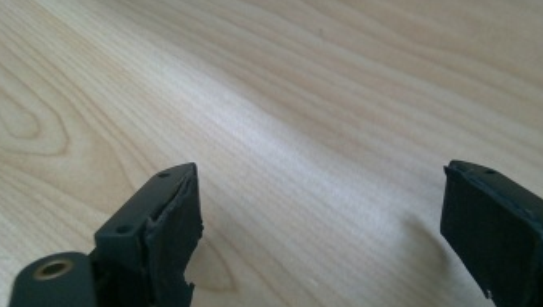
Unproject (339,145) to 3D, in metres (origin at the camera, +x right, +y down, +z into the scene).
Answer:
(0.024, -0.003, 0.123)

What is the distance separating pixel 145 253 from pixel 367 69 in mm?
110

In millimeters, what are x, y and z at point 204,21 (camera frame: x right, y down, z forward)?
(-29, -58, 157)

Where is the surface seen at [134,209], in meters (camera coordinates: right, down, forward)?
(-0.027, 0.011, 0.070)

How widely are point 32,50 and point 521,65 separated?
7.98 inches

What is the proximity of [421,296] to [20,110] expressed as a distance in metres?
0.154

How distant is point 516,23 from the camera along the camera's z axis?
0.489ft

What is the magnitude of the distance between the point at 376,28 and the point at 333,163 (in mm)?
70

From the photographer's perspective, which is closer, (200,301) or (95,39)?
(200,301)

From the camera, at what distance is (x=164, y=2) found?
6.45 inches

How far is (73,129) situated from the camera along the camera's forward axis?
0.131m

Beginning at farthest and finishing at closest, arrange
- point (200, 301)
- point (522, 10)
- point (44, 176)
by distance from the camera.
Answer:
point (522, 10) > point (44, 176) > point (200, 301)

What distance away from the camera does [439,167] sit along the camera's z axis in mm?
117

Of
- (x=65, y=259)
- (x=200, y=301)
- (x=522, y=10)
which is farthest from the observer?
(x=522, y=10)

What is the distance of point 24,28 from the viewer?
0.520ft

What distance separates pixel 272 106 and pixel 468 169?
7.3cm

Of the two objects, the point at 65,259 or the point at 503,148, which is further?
the point at 503,148

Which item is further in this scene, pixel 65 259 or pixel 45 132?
pixel 45 132

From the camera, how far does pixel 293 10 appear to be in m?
0.158

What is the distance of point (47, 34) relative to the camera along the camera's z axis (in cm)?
15.6

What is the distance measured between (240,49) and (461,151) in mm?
95

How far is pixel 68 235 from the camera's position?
112 mm

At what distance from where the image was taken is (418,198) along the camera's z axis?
112 millimetres
